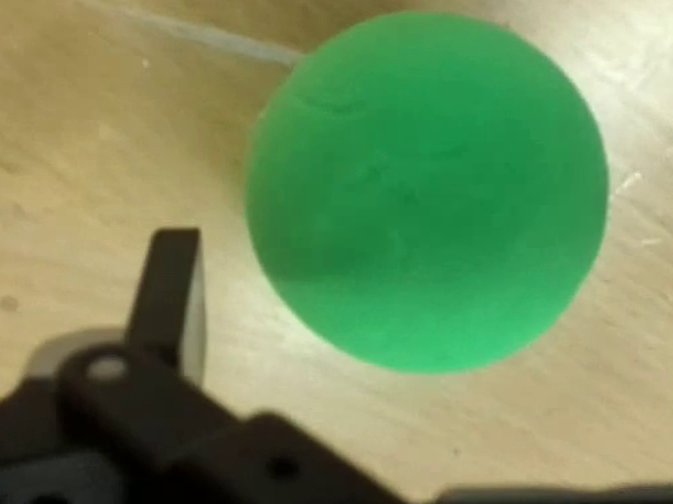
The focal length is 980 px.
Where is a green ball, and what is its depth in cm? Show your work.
Location: (427, 168)
Edge pixels: (327, 340), (527, 42)
Size in pixels = √((527 − 327)² + (340 − 42)²) = 359 px
True size ≈ 5.9 cm
Depth = focal length × true size / size in pixels = 980 × 5.9 / 359 = 16.1 cm
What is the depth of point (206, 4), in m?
0.182
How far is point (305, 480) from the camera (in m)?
0.088
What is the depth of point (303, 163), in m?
0.151
